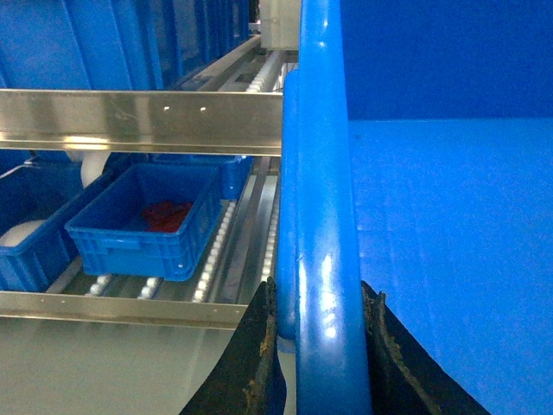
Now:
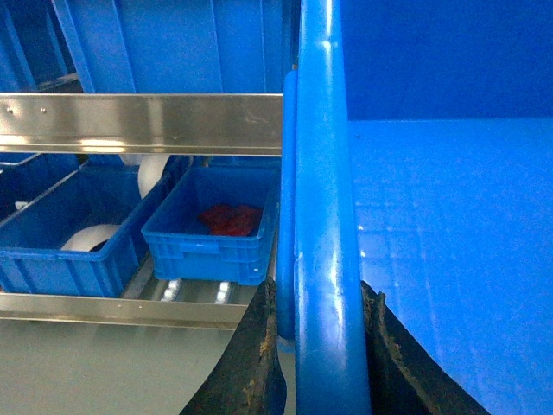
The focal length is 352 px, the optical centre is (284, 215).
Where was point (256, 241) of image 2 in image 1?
[176, 237]
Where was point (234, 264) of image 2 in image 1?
[157, 259]
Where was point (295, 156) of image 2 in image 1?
moved
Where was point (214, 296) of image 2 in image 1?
[139, 291]
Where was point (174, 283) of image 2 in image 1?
[103, 278]
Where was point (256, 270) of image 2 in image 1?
[180, 266]
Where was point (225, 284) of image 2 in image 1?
[152, 280]
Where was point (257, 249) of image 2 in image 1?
[179, 245]
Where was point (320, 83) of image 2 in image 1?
moved
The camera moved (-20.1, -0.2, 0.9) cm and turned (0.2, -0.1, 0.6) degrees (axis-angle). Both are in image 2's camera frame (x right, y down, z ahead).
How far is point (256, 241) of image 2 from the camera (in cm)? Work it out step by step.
In image 1: (176, 237)
Lens distortion: small
With the camera's turn undone = (176, 237) rotated by (-0.2, 0.1, -0.6) degrees = (177, 239)
Shift in x = 177 - 256 = -79 px
Pixels from centre = 177 - 284 = -107 px
Depth = (focal length * move right - pixels from centre * move ahead) / shift = (352 * (-20.1) - (-107) * 0.9) / (-79) = (-7075.2 - (-96.3)) / (-79) = -6978.9 / (-79) = 88.3 cm
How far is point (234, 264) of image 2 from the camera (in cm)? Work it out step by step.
In image 1: (157, 259)
Lens distortion: small
With the camera's turn undone = (157, 259) rotated by (-0.2, 0.1, -0.6) degrees = (158, 262)
Shift in x = 158 - 234 = -76 px
Pixels from centre = 158 - 284 = -126 px
Depth = (focal length * move right - pixels from centre * move ahead) / shift = (352 * (-20.1) - (-126) * 0.9) / (-76) = (-7075.2 - (-113.4)) / (-76) = -6961.8 / (-76) = 91.6 cm
